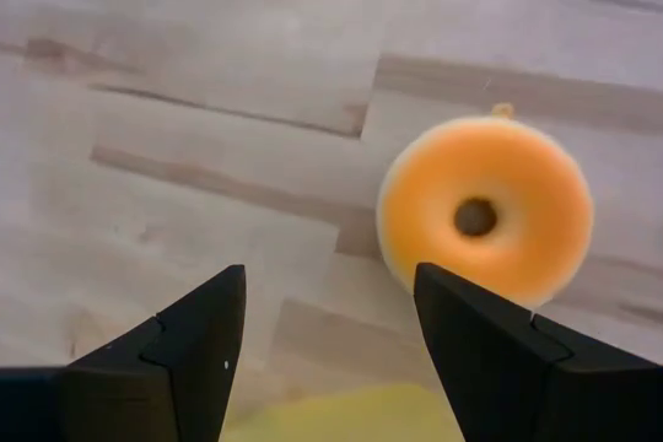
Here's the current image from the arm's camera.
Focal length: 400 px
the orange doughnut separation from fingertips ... 0.10 m
